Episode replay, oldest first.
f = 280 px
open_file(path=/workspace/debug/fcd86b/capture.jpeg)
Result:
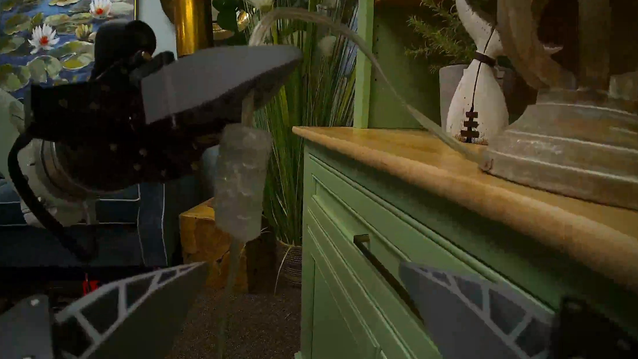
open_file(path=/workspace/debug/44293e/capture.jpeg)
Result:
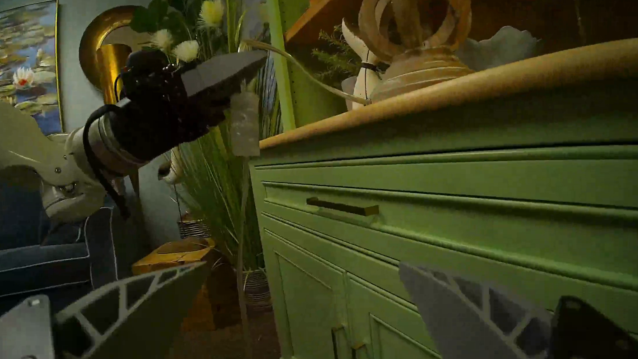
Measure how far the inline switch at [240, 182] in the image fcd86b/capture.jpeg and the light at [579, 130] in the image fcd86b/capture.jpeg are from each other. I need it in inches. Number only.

7.3

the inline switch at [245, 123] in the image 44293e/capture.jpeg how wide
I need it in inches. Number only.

1.1

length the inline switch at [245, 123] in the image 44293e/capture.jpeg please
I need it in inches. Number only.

2.8

